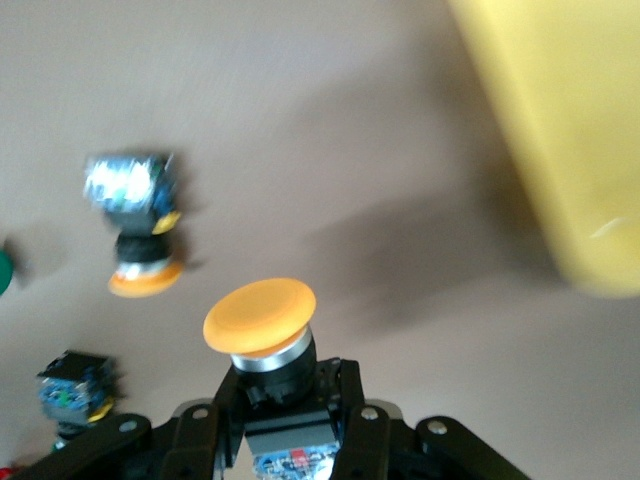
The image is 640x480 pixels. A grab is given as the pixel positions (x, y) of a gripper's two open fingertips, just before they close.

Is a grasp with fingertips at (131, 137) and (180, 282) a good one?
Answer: Yes

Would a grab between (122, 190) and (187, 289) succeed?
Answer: No

